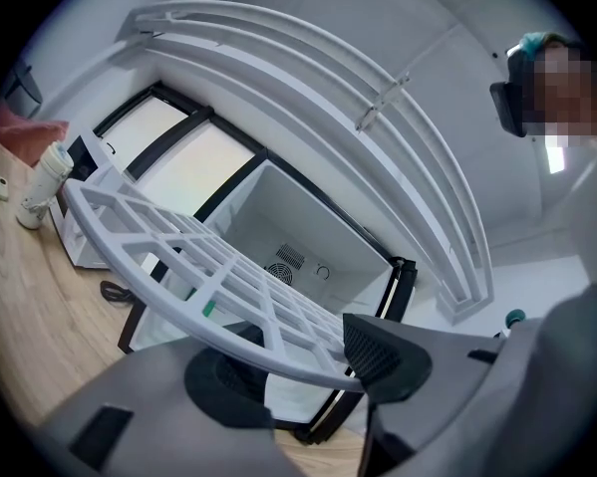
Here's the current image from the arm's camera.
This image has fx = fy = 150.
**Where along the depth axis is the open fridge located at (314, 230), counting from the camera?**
Its depth is about 14.7 inches.

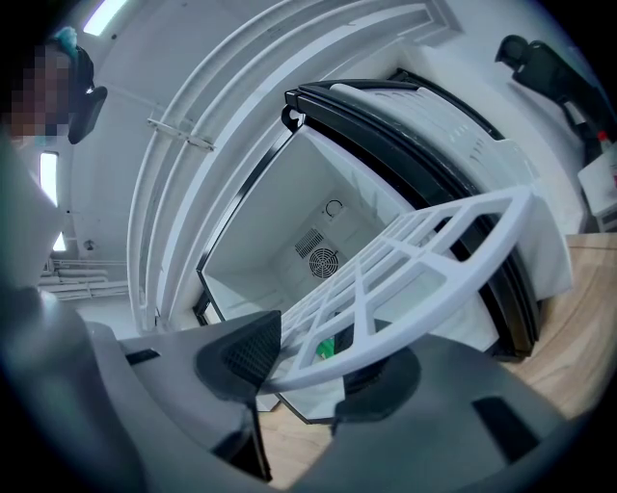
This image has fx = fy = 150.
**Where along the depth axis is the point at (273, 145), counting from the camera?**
Its depth is about 8.2 inches.

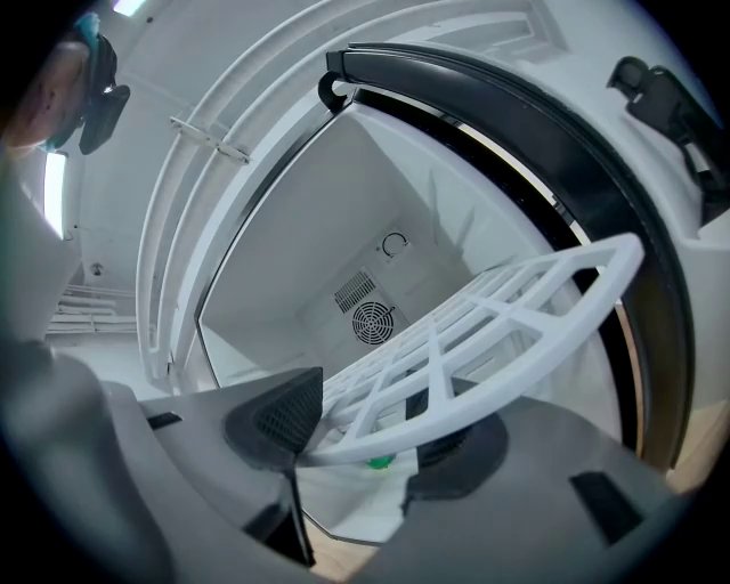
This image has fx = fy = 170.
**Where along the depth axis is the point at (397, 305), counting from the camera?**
Its depth is about 11.9 inches.

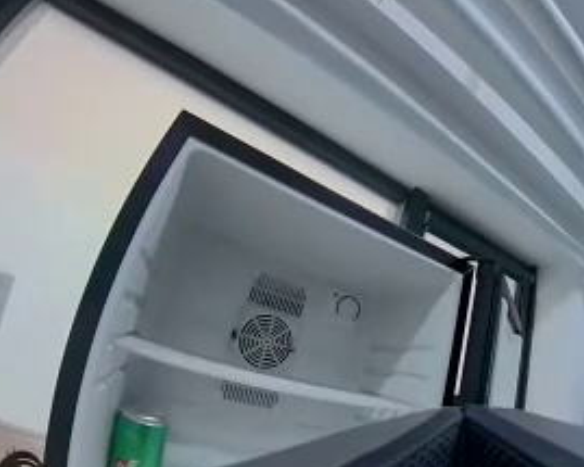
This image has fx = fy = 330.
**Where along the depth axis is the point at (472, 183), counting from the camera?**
Its depth is about 43.1 inches.

